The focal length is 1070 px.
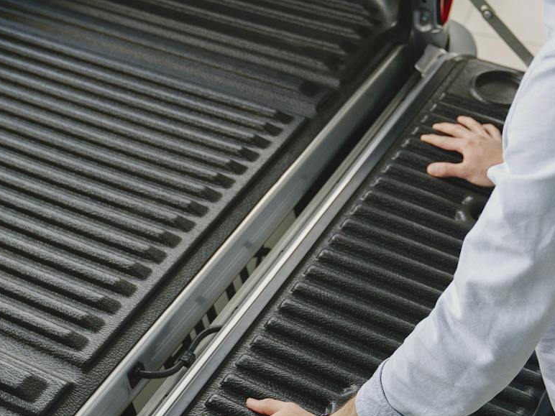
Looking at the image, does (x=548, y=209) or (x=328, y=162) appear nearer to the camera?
(x=548, y=209)

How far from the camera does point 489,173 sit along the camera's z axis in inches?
39.8

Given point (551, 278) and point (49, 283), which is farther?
point (49, 283)

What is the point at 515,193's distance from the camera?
99cm

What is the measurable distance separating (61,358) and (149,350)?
131 millimetres

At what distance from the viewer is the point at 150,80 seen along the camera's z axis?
2.16 m

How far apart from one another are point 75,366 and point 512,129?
2.82 feet

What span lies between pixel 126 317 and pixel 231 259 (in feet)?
0.70

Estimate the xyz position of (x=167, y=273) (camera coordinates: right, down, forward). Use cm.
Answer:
(-18, 11, 175)

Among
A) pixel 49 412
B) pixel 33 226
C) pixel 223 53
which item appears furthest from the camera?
pixel 223 53

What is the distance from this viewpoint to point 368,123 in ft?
7.06

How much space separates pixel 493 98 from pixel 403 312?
635 millimetres

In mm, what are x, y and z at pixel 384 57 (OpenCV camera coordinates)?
(220, -310, 2196)

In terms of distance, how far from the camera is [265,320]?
1696 millimetres

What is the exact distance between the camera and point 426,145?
2043mm

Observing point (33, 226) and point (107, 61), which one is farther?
point (107, 61)

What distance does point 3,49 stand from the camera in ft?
7.40

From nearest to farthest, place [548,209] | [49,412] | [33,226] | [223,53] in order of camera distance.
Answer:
1. [548,209]
2. [49,412]
3. [33,226]
4. [223,53]

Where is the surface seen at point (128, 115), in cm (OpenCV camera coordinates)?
(-29, -18, 207)

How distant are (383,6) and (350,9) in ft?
0.23

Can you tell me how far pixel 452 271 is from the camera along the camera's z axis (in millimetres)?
1783

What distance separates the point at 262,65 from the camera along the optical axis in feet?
7.12

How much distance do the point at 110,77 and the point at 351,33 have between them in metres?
0.51
